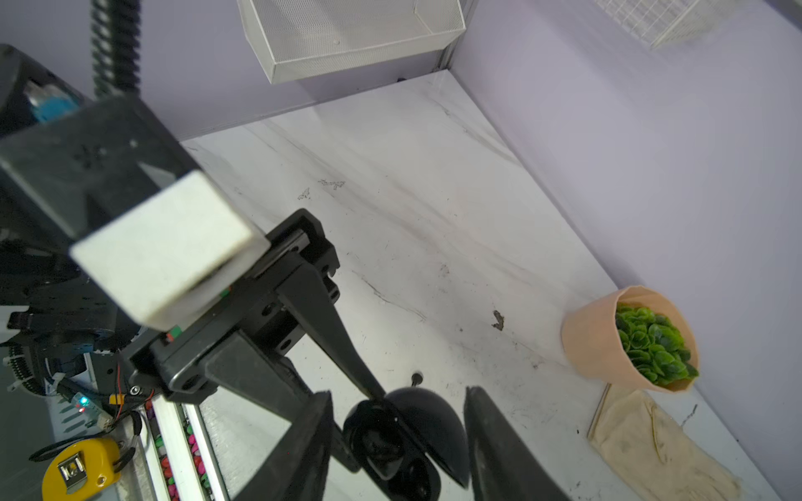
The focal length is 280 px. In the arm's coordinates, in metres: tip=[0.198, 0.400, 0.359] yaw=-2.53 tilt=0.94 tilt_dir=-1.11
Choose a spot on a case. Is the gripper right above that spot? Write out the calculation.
Case: pixel (391, 447)
Spot straight below the gripper: (380, 400)
Gap right in the image ≈ 0.004 m
Gap up in the image ≈ -0.015 m
Image right, in the arm's axes = (cos(yaw), sin(yaw)) = (cos(-2.53), sin(-2.53)) = (-0.819, -0.574)
Image up, in the arm's axes = (-sin(yaw), cos(yaw)) = (0.574, -0.819)
Move = gap right × image right + gap up × image up = 0.004 × (-0.819, -0.574) + (-0.015) × (0.574, -0.819) = (-0.012, 0.010) m
Target = tip + move = (0.198, 0.400) + (-0.012, 0.010) = (0.186, 0.410) m
Length of the move = √((-0.012)² + 0.010²) = 0.016 m
Lined up (within 0.02 m)? 0.016 < 0.02, so yes
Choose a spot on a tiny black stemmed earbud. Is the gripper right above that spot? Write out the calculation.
Tiny black stemmed earbud: pixel (417, 378)
Spot straight below the gripper: (380, 400)
Gap right in the image ≈ 0.105 m
Gap up in the image ≈ 0.019 m
Image right, in the arm's axes = (cos(yaw), sin(yaw)) = (cos(-2.53), sin(-2.53)) = (-0.819, -0.574)
Image up, in the arm's axes = (-sin(yaw), cos(yaw)) = (0.574, -0.819)
Move = gap right × image right + gap up × image up = 0.105 × (-0.819, -0.574) + 0.019 × (0.574, -0.819) = (-0.075, -0.076) m
Target = tip + move = (0.198, 0.400) + (-0.075, -0.076) = (0.123, 0.324) m
Length of the move = √((-0.075)² + (-0.076)²) = 0.107 m
Lined up (within 0.02 m)? 0.107 ≥ 0.02, so no
